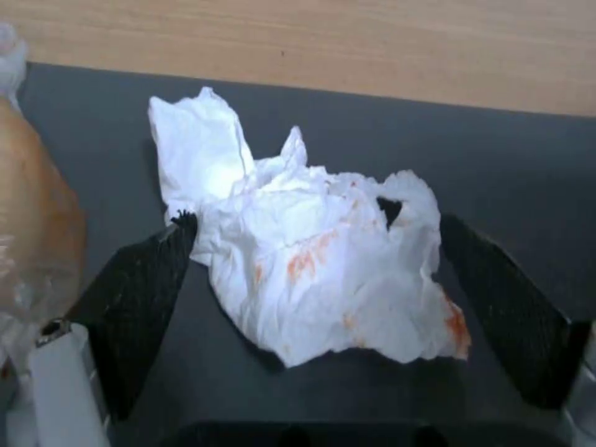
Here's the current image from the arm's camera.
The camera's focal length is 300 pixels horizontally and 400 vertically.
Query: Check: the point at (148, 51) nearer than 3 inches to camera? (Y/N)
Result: N.
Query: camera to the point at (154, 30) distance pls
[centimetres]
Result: 18.0
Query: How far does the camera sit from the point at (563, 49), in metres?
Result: 0.278
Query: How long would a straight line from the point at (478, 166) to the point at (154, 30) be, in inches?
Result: 7.9
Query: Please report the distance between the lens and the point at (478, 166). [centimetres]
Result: 16.7
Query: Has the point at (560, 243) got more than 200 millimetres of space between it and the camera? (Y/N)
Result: N.
